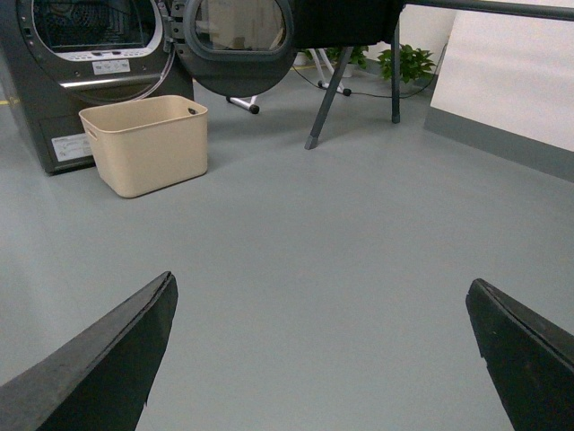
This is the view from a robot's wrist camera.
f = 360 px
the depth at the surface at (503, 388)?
87 mm

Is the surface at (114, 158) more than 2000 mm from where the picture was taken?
no

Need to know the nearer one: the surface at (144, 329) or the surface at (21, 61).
the surface at (144, 329)

